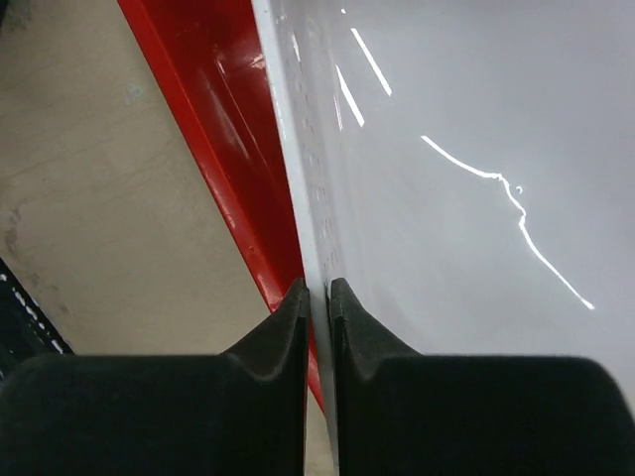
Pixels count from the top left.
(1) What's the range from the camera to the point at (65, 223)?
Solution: approximately 0.317 meters
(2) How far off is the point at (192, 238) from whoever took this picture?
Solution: approximately 0.307 meters
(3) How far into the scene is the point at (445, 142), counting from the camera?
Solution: approximately 0.203 meters
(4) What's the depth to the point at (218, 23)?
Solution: approximately 0.282 meters
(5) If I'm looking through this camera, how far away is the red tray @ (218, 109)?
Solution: approximately 0.259 meters
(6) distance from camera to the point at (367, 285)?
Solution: approximately 0.209 meters
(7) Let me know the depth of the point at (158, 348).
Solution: approximately 0.322 meters
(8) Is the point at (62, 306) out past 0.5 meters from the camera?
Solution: no
